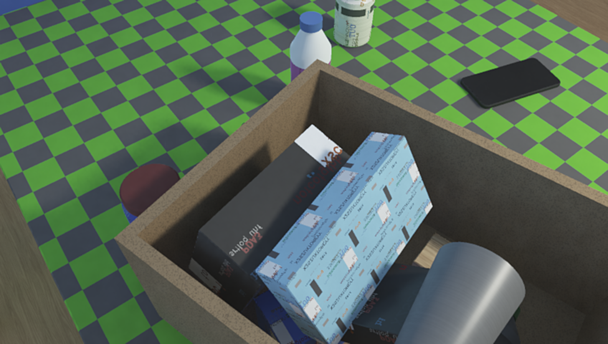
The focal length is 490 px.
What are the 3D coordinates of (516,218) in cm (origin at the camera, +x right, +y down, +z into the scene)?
(22.6, 5.0, 52.4)

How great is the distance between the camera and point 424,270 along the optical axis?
1.497ft

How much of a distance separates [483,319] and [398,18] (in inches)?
26.65

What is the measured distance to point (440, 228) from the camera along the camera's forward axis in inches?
24.26

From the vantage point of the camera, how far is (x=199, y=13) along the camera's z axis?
36.21 inches

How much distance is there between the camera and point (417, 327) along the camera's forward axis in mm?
363

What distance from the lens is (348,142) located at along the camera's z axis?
616mm

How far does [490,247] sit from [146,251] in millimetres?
390

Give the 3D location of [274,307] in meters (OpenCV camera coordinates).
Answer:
(-0.028, 0.132, 0.483)

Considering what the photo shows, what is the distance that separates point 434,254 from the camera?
0.55 meters

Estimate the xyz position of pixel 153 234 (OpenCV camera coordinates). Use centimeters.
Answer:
(-13.6, 5.7, 44.5)

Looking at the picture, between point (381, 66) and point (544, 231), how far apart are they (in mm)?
414

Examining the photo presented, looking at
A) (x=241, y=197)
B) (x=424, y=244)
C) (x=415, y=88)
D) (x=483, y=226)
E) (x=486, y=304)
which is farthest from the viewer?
(x=415, y=88)

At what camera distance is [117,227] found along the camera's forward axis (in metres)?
0.63

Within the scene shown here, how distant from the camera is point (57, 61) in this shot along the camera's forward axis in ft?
2.74

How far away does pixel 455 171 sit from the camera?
21.02 inches

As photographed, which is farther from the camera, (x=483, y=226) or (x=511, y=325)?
(x=483, y=226)

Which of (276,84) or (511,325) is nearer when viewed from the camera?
(511,325)

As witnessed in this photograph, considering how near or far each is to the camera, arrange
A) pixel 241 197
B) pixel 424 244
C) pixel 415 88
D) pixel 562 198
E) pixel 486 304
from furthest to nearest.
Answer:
pixel 415 88, pixel 424 244, pixel 562 198, pixel 241 197, pixel 486 304

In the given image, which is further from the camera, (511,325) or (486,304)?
(511,325)

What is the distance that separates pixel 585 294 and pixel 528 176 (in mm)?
165

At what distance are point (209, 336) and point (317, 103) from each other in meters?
0.30

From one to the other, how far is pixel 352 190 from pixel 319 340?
0.13m
